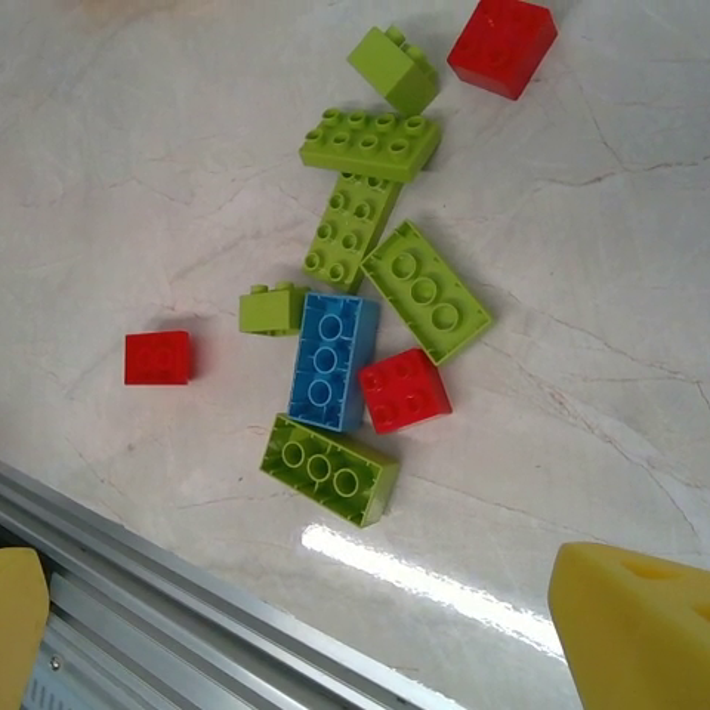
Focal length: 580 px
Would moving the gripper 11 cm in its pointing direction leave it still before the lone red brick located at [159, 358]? Yes.
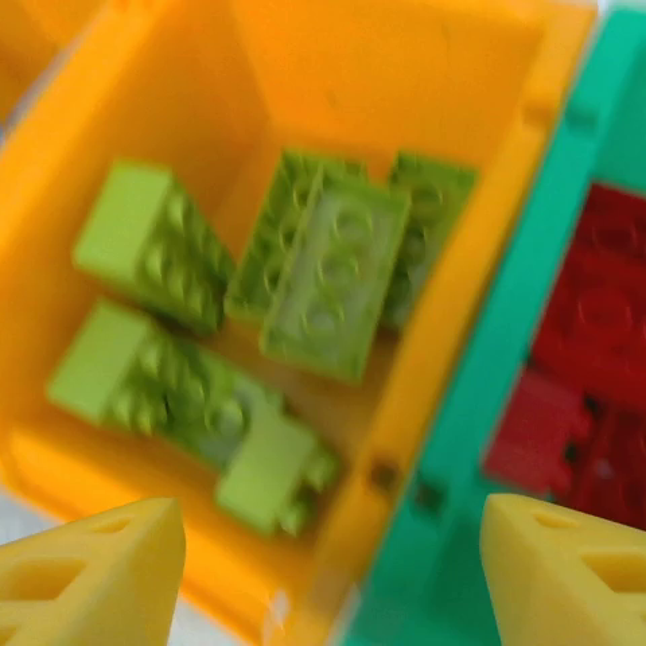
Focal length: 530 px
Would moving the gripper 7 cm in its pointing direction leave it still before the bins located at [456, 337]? No.
